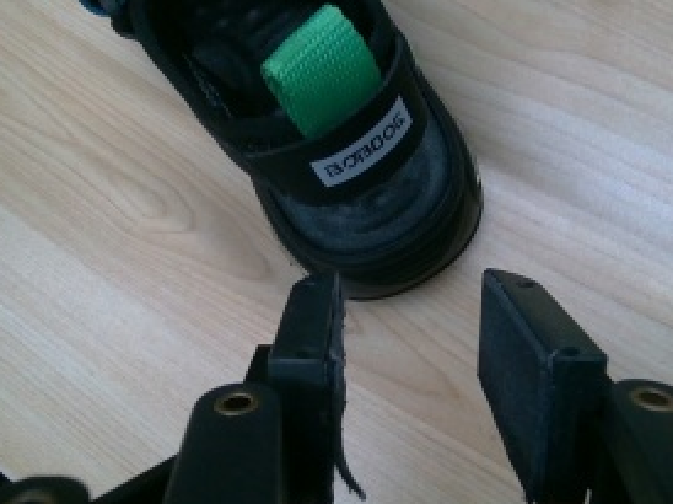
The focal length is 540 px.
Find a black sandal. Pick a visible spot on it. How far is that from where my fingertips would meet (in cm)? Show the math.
Where the fingertips would meet: at (409, 306), depth ~ 11.2 cm
Black sandal: at (283, 55), depth ~ 10.0 cm
Ahead = object depth - fingertip depth = 10.0 - 11.2 = -1.2 cm
Right of the fingertips ~ -2.5 cm
Down from the fingertips ~ -4.8 cm
Distance = sqrt(ahead**2 + right**2 + down**2) = sqrt((-1.2)**2 + (-2.5)**2 + (-4.8)**2) = 5.5 cm
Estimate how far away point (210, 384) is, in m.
0.20
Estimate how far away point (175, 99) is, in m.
0.22
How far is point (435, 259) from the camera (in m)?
0.17
